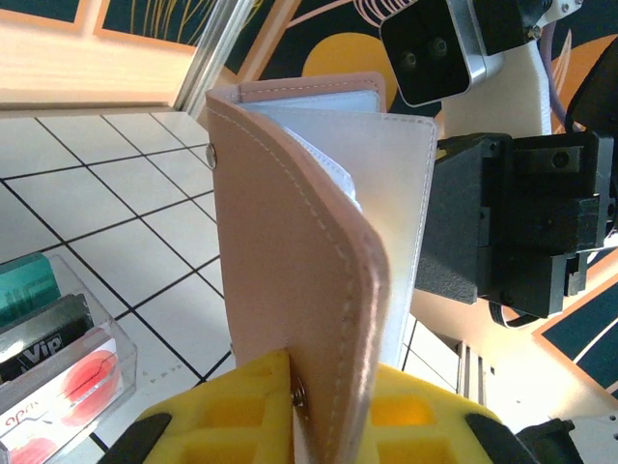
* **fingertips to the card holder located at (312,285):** 0.0 cm left, 3.3 cm up, 1.1 cm back
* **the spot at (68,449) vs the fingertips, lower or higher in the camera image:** lower
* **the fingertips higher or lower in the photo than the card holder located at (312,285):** lower
